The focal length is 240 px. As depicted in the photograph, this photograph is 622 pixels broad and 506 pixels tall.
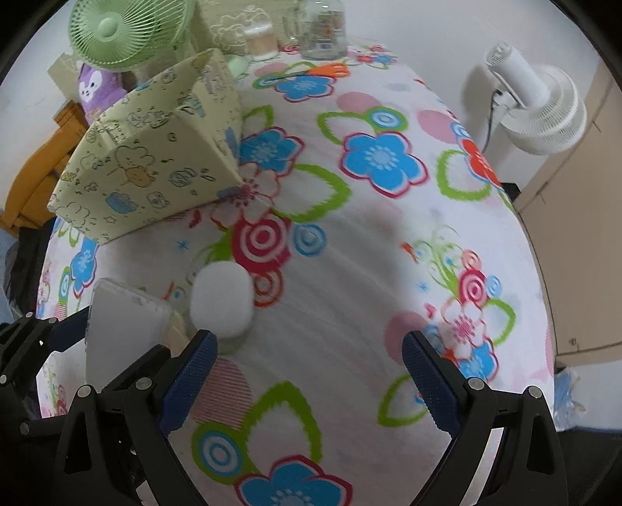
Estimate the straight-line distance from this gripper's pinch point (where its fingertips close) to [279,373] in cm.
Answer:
4.3

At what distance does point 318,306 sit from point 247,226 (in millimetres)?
86

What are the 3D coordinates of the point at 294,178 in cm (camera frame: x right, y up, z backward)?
(-1.3, 7.5, -19.7)

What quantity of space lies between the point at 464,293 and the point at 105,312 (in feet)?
0.795

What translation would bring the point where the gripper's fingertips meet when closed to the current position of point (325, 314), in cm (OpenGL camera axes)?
(1.0, 0.5, -2.7)

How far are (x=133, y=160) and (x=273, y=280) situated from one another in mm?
138

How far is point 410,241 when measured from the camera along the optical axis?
16.5 centimetres

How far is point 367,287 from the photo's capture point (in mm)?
158

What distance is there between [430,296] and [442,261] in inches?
1.14

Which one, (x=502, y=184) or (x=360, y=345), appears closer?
(x=360, y=345)

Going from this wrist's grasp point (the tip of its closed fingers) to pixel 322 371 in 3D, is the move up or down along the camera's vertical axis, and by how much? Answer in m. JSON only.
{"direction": "down", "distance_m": 0.031}

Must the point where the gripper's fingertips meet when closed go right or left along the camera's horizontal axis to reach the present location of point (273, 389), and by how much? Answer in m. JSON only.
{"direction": "left", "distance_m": 0.025}

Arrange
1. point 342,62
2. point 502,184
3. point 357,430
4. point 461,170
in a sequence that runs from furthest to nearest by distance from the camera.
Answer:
point 502,184 → point 342,62 → point 461,170 → point 357,430

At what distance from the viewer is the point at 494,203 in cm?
16.7

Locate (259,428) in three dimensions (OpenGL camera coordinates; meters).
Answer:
(-0.034, -0.110, -0.134)

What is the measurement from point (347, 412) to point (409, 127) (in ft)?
0.872

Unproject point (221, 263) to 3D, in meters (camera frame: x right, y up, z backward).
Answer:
(-0.062, 0.002, -0.161)

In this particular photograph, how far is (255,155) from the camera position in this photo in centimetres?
21.4

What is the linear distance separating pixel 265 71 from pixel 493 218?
0.383 metres

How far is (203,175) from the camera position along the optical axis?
0.523 feet

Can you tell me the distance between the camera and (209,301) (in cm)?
15.2

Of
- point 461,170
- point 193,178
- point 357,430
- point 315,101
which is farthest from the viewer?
point 315,101

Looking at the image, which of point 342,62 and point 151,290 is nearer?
point 151,290

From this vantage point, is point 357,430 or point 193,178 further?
point 193,178

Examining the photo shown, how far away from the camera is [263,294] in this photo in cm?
16.6

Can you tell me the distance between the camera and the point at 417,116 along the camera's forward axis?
0.700ft

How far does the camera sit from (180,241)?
0.627ft
